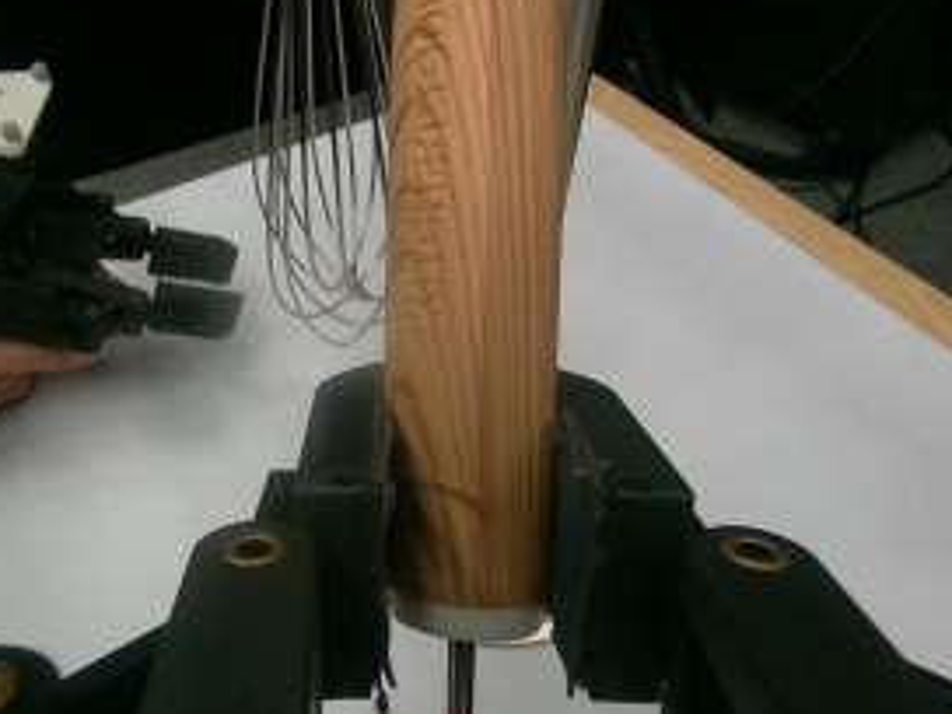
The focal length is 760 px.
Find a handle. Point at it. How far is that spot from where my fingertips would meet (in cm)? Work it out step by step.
Where the fingertips would meet: at (444, 442), depth ~ 11.2 cm
Handle: at (474, 295), depth ~ 9.1 cm
Forward = object depth - fingertip depth = 9.1 - 11.2 = -2.1 cm
Right of the fingertips ~ 0.2 cm
Down from the fingertips ~ -1.9 cm
Straight-line distance = sqrt(forward**2 + right**2 + down**2) = sqrt((-2.1)**2 + 0.2**2 + (-1.9)**2) = 2.8 cm
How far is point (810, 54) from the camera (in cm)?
142.1
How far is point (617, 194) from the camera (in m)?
0.479
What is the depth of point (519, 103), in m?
0.091
